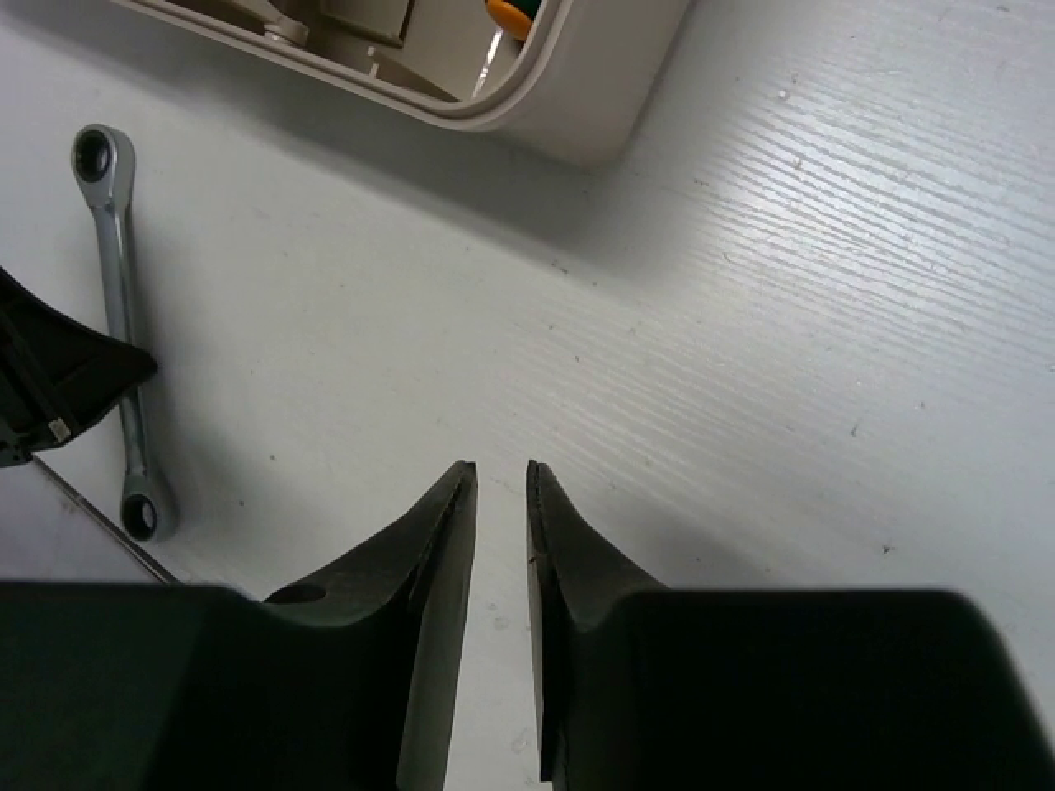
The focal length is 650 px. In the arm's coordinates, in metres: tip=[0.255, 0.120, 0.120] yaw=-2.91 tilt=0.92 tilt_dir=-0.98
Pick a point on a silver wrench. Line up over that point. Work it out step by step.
Silver wrench: at (104, 155)
Going straight down, the gripper lands at: (628, 436)
Offset right in the picture ≈ -0.289 m
Offset up in the picture ≈ 0.139 m
Picture right, in the arm's axes = (cos(yaw), sin(yaw)) = (cos(-2.91), sin(-2.91)) = (-0.973, -0.230)
Picture up, in the arm's axes = (-sin(yaw), cos(yaw)) = (0.230, -0.973)
Move = offset right × picture right + offset up × picture up = -0.289 × (-0.973, -0.230) + 0.139 × (0.230, -0.973) = (0.313, -0.069) m
Goal = tip + move = (0.255, 0.120) + (0.313, -0.069) = (0.568, 0.051) m
Distance to move = √(0.313² + (-0.069)²) = 0.321 m
Lined up already (within 0.02 m)? 0.321 ≥ 0.02, so no
